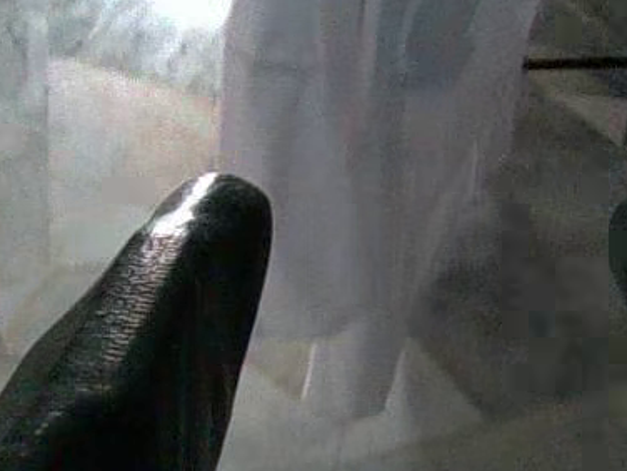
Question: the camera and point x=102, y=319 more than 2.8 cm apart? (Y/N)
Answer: Y.

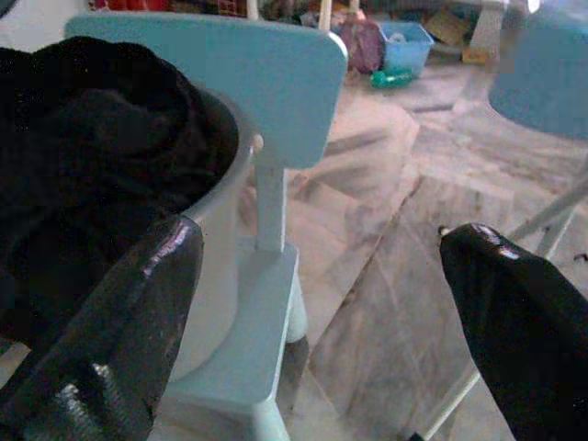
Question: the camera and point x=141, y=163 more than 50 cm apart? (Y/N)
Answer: N.

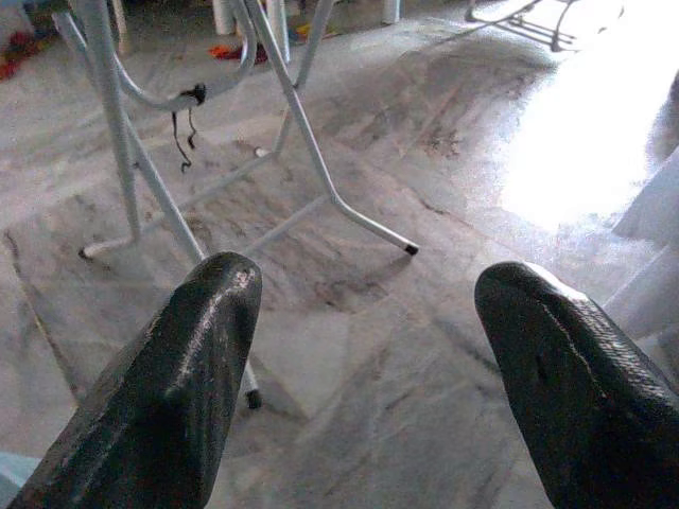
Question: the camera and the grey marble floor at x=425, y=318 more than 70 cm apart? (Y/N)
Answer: Y.

